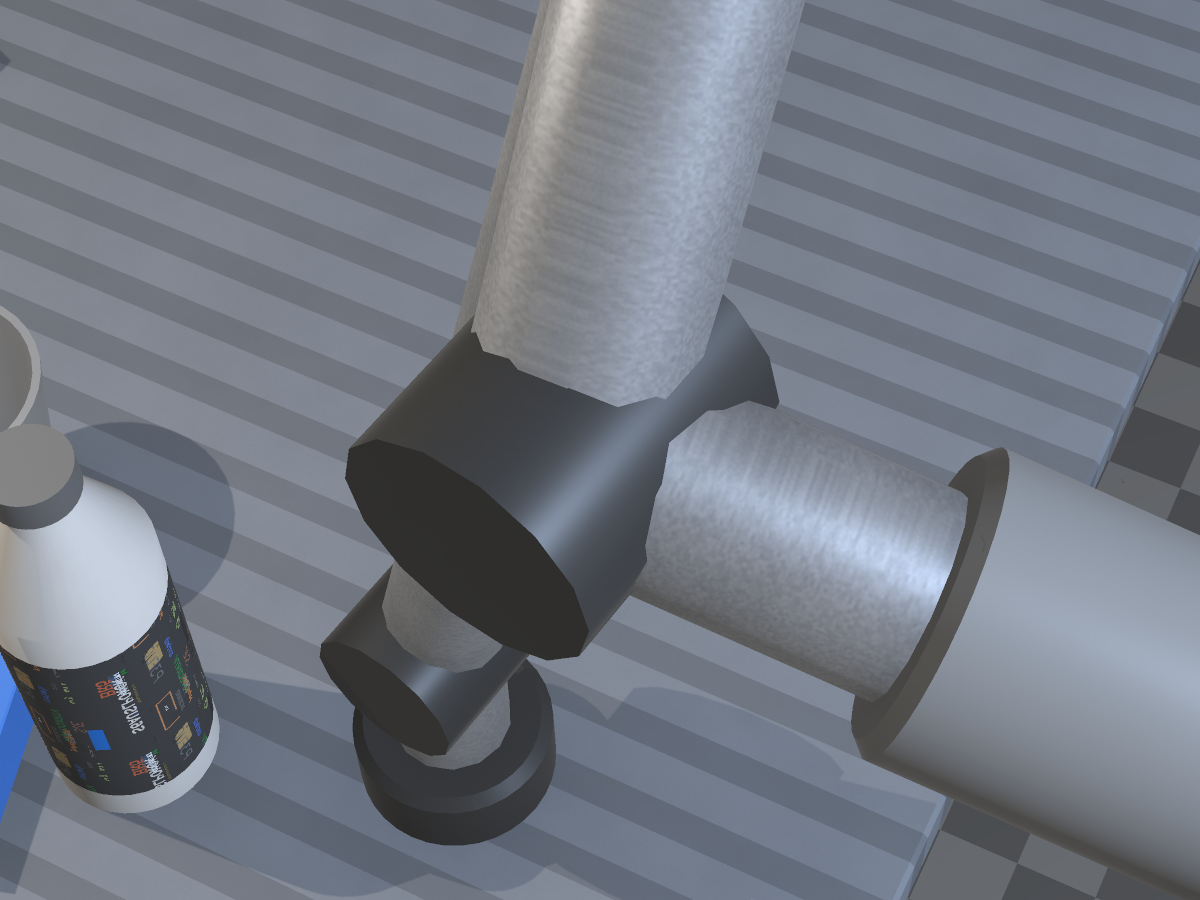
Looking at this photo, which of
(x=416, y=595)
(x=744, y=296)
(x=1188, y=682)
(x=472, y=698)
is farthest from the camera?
(x=744, y=296)

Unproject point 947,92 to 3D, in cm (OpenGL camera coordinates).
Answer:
(15.2, 15.6, -102.9)

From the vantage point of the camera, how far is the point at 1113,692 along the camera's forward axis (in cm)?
39.7

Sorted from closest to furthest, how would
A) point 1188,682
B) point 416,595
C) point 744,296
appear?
point 1188,682 → point 416,595 → point 744,296

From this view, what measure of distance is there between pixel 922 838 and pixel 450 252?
320 mm

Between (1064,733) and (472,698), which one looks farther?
(472,698)

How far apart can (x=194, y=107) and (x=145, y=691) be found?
1.116ft

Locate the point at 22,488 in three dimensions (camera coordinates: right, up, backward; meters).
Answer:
(-0.173, -0.012, -0.707)

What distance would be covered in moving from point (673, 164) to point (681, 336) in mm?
32

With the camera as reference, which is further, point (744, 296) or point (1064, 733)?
point (744, 296)

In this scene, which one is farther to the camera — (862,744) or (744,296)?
(744,296)

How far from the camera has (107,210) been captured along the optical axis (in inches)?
39.46

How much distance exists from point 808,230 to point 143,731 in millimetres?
359

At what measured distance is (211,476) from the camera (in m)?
0.927

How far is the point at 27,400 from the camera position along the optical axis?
32.56 inches

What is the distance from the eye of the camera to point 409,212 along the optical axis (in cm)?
99.8

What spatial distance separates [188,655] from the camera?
0.807m

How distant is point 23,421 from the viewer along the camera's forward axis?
82.2 cm

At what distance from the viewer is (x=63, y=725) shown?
79.2 cm

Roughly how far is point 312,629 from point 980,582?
522 mm

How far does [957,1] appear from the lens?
1.059 metres

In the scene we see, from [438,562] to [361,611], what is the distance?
0.343 metres

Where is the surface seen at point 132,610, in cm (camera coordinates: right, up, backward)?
(-14.9, -5.1, -74.9)
